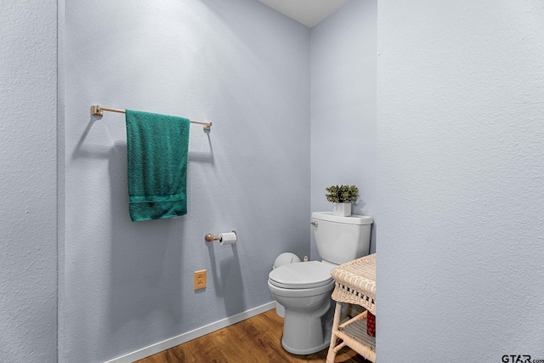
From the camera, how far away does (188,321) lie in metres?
1.65

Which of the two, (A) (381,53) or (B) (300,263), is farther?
(B) (300,263)

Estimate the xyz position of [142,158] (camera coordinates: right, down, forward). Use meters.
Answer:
(-0.71, -0.13, 1.43)

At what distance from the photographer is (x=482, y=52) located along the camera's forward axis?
2.35 ft

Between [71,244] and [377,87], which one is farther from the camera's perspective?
[71,244]

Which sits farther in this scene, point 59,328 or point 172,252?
point 172,252

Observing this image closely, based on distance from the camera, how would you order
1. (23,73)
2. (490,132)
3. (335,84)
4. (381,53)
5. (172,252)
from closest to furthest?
(23,73) < (490,132) < (381,53) < (172,252) < (335,84)

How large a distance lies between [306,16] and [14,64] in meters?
2.11

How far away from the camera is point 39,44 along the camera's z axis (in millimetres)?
580

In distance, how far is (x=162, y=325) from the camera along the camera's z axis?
5.11ft

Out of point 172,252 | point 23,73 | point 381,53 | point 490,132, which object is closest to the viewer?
point 23,73

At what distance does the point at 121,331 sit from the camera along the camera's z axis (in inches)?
56.2

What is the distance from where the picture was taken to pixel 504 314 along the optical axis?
2.22 ft

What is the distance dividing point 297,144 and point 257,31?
3.01 feet

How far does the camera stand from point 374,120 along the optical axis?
1792mm

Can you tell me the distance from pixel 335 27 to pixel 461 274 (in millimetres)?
1988

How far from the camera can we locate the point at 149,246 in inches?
59.8

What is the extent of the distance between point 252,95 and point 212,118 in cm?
38

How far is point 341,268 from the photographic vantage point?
1.39 metres

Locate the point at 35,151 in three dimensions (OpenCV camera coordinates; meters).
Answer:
(-0.52, -0.07, 0.57)

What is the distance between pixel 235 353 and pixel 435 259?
1.27m

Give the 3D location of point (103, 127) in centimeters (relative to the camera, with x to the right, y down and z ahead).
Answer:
(-89, -28, 138)

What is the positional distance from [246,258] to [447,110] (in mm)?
1536
